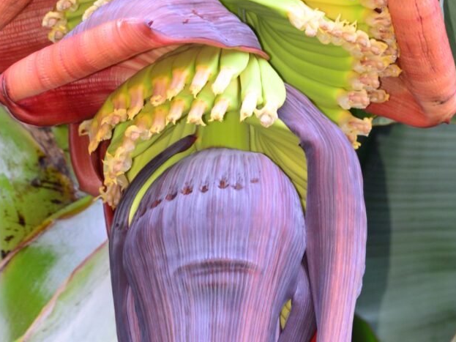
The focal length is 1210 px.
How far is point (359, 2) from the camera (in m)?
0.77
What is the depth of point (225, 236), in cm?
70.0
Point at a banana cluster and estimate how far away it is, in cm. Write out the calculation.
Position in the image: (181, 99)
Edges: (89, 140), (271, 67)
Apparent span = sqrt((271 - 89)^2 + (140 - 67)^2) = 196 px
Real span: about 12.3 cm
Depth = focal length * real span / apparent span = 1210 * 12.3 / 196 = 75.9 cm
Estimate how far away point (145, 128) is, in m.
0.76
